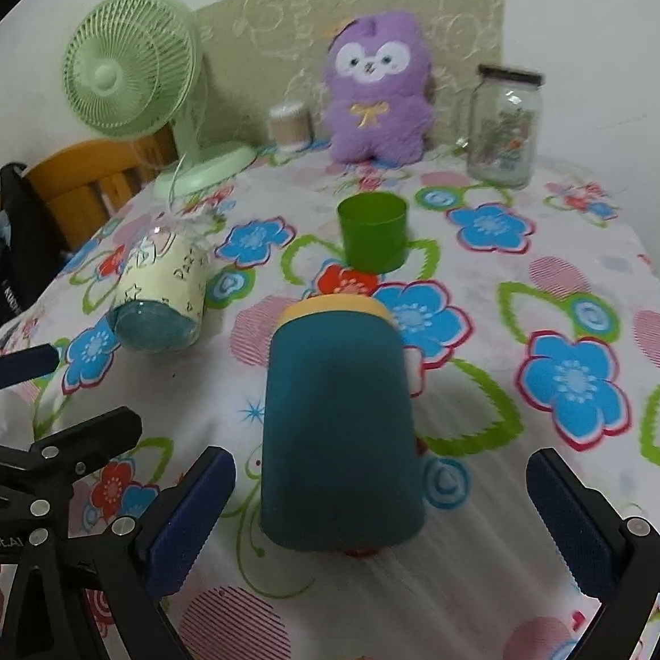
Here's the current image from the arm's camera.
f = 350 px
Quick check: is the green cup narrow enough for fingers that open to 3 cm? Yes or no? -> No
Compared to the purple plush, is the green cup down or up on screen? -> Down
